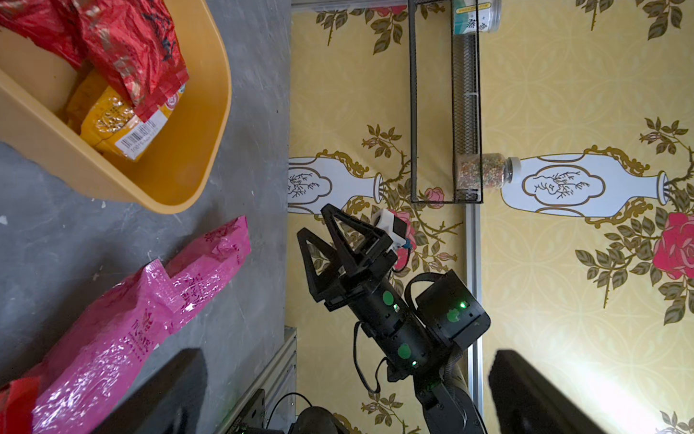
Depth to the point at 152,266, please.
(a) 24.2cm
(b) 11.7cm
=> (a) 24.2cm
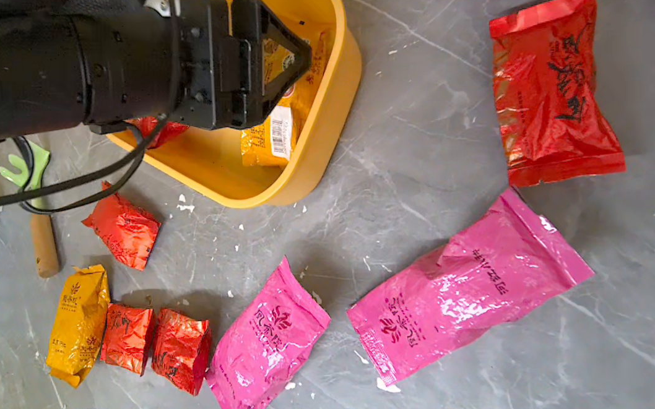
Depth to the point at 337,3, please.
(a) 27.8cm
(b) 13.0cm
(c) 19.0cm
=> (a) 27.8cm
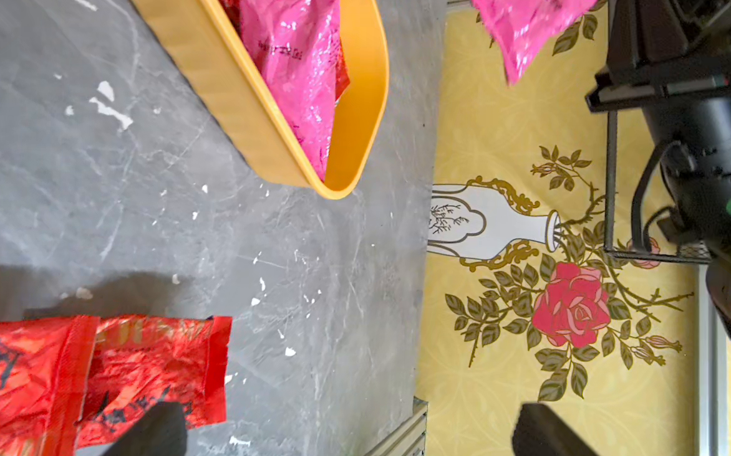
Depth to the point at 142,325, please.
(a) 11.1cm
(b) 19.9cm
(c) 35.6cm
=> (b) 19.9cm
